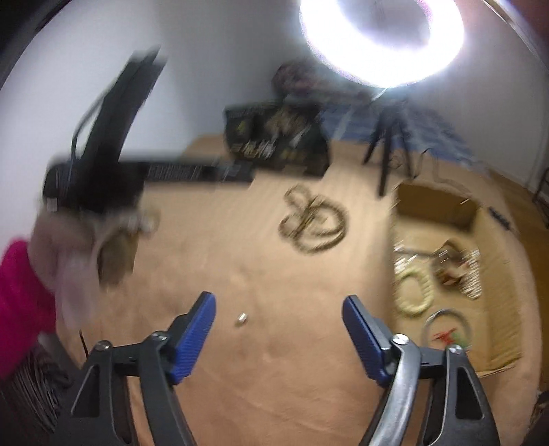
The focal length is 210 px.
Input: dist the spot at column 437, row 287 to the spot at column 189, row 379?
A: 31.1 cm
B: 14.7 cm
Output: A
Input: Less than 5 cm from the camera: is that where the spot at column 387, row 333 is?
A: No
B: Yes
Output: A
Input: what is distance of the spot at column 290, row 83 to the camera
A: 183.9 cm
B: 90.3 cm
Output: B
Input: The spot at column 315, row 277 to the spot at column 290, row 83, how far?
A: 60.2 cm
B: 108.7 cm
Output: B
